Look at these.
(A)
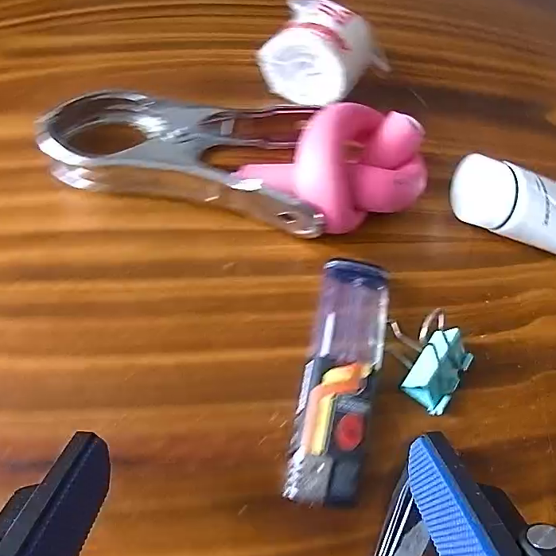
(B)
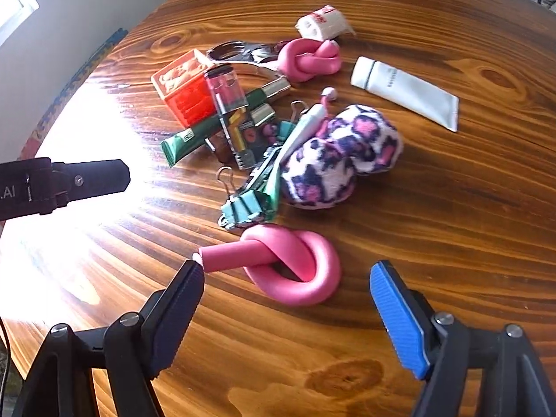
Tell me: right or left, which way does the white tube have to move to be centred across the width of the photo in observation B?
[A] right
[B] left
B

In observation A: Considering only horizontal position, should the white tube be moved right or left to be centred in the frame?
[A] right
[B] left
B

